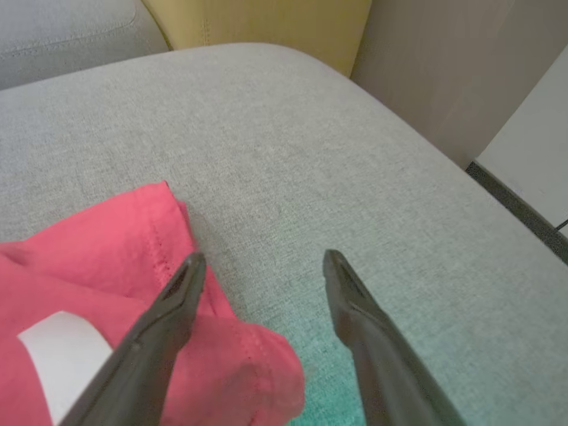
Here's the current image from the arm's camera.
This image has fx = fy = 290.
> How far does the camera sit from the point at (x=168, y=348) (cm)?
approx. 7.1 cm
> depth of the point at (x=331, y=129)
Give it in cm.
approx. 22.7 cm
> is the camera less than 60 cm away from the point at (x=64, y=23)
yes
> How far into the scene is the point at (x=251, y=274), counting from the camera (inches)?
approx. 5.5 in
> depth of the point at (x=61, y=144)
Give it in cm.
approx. 17.8 cm
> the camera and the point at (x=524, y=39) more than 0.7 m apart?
no
